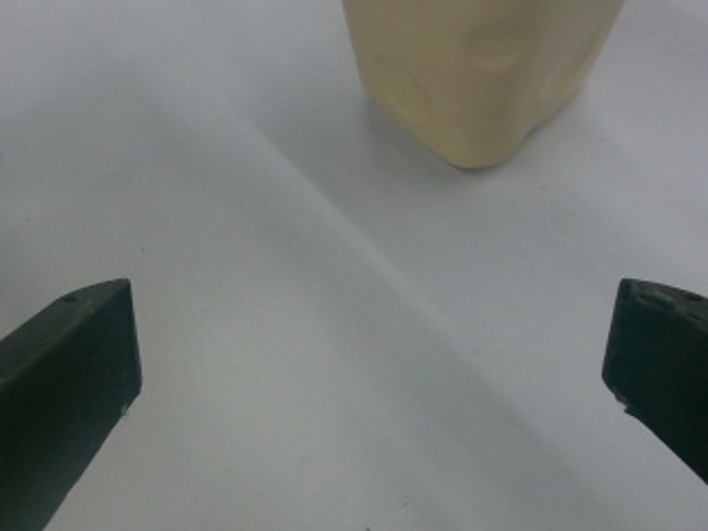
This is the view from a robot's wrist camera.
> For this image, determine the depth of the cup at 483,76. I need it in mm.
About 154 millimeters
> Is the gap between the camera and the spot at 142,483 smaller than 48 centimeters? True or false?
True
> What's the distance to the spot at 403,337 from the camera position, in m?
About 0.206 meters
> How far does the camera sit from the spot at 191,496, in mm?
About 200 millimeters
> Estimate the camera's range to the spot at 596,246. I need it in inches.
About 8.0 inches
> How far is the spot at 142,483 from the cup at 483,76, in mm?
About 211 millimeters
